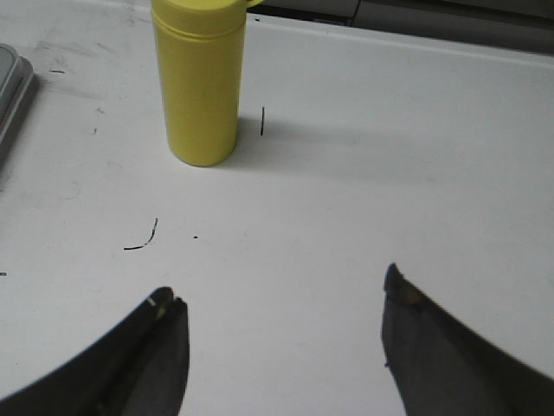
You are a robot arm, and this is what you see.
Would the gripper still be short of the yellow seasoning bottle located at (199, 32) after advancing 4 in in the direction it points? yes
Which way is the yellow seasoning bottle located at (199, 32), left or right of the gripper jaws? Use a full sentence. For alignment with the yellow seasoning bottle located at (199, 32), the direction of travel is left.
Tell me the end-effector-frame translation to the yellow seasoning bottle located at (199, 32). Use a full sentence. In the end effector's own frame, reaching the yellow seasoning bottle located at (199, 32) takes a move of 2.0 in to the left, 2.9 in up and 7.5 in forward.
